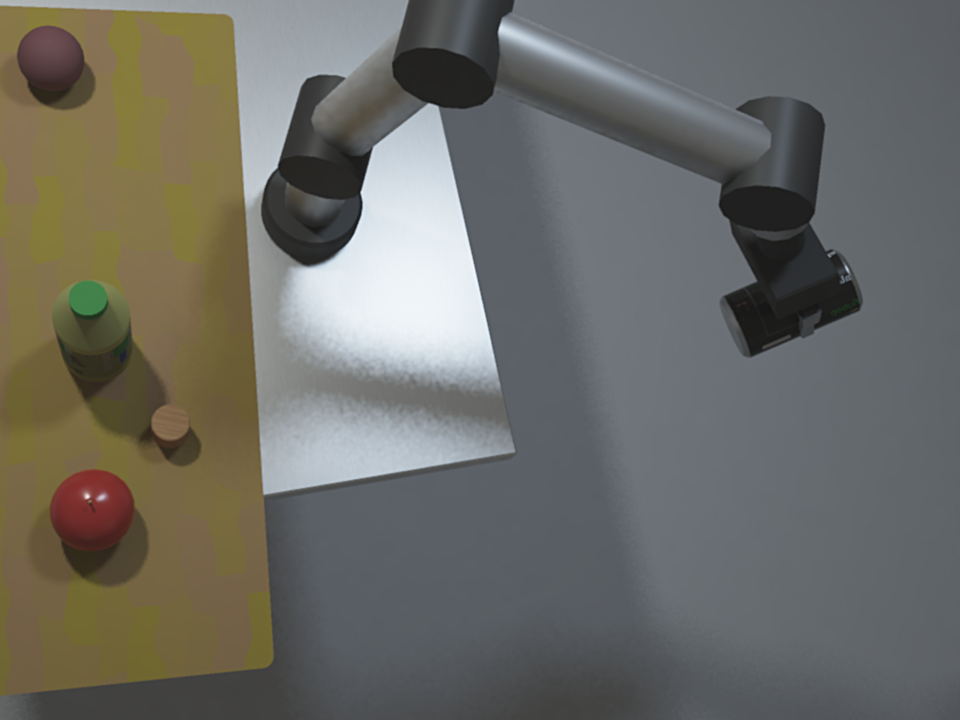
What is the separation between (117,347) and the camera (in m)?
1.017

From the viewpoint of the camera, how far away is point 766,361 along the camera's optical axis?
2.205 meters

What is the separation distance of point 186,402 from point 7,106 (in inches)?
13.33

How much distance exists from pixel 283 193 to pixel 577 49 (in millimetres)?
394

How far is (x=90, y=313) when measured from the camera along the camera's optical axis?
0.959m

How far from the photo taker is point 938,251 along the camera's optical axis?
2374 millimetres

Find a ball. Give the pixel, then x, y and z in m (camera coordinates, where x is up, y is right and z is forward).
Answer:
(50, 58), at (0.281, -0.400, 1.104)

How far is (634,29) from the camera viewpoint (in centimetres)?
234.7

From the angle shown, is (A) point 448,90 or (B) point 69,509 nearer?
(A) point 448,90

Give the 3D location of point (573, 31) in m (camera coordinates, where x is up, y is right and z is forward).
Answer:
(0.640, 0.182, 2.310)

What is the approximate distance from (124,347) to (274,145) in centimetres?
28.0

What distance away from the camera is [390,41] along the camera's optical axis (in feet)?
2.883

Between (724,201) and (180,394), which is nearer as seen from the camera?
(724,201)

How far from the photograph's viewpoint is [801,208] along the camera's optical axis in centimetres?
92.3

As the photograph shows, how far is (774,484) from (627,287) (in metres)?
0.444

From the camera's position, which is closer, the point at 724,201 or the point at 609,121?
the point at 609,121

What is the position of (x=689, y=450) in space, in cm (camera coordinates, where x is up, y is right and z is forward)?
(-16.1, 37.4, 211.5)

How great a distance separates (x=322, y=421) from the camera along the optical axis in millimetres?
1128
